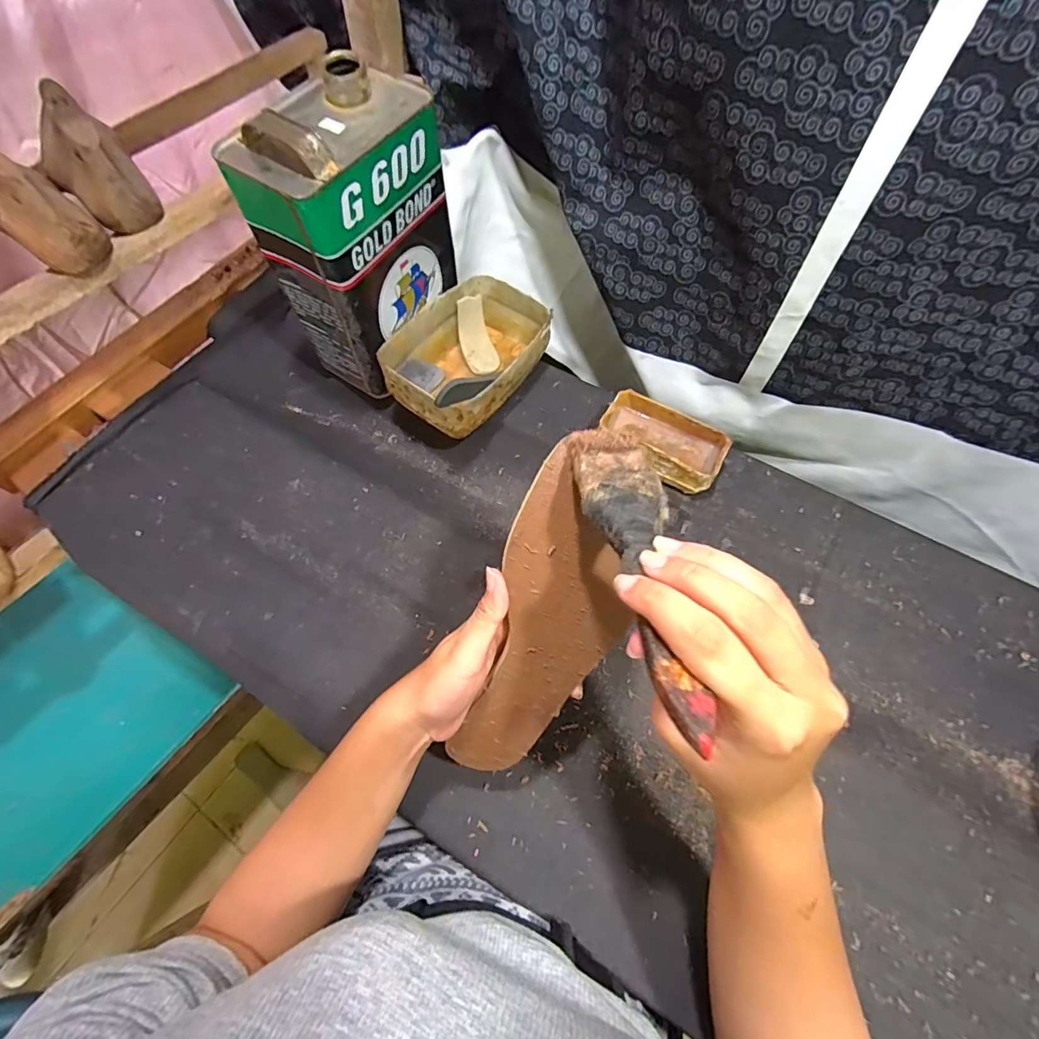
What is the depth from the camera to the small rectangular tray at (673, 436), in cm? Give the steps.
Edges: (603, 413), (720, 471)
Physical size across the line of sight: about 13.8 cm
Size in pixels = sqrt((720 - 603)^2 + (471 - 413)^2) = 131 px
Focal length: about 500 px
Distance from the camera = focal length * physical size / size in pixels = 500 * 13.8 / 131 = 52.7 cm
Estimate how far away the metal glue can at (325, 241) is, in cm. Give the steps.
Edges: (244, 125), (387, 395)
Physical size across the line of sight: about 30.2 cm
Size in pixels = sqrt((387 - 244)^2 + (395 - 125)^2) = 306 px
Distance from the camera = focal length * physical size / size in pixels = 500 * 30.2 / 306 = 49.3 cm
